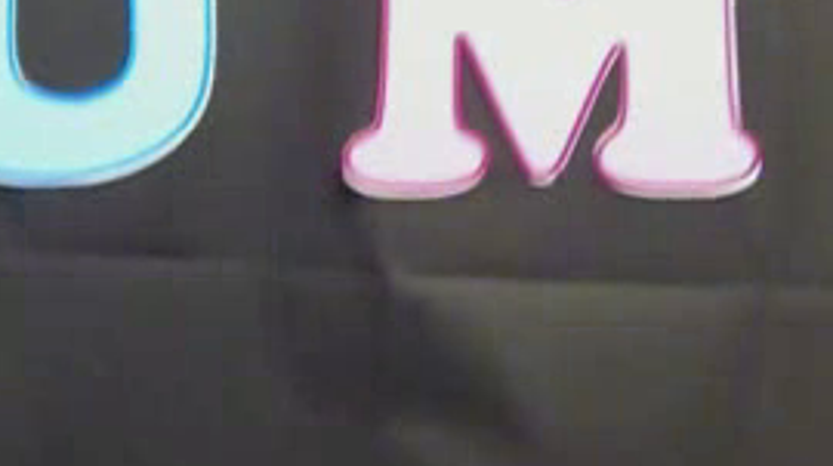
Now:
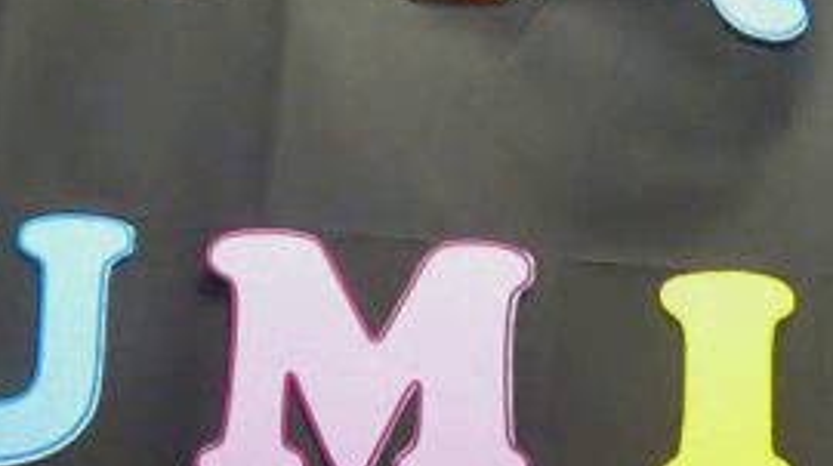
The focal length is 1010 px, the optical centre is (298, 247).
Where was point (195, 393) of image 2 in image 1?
[340, 66]
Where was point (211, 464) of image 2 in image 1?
[365, 159]
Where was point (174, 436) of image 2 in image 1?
[316, 123]
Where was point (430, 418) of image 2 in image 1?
[637, 92]
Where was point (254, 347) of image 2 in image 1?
[412, 4]
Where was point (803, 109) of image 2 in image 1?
out of view
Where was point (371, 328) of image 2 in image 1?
out of view
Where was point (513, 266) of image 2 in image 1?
out of view
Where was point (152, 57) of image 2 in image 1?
out of view
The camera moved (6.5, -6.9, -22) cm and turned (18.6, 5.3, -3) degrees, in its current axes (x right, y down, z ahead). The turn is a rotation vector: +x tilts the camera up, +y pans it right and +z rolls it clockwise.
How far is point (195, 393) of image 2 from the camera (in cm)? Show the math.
In image 1: (340, 66)
Lens distortion: too large to triangulate
Depth by eye: about 101.0 cm
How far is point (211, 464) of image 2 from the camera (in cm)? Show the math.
In image 1: (365, 159)
Lens distortion: too large to triangulate
Depth by eye: about 99.0 cm
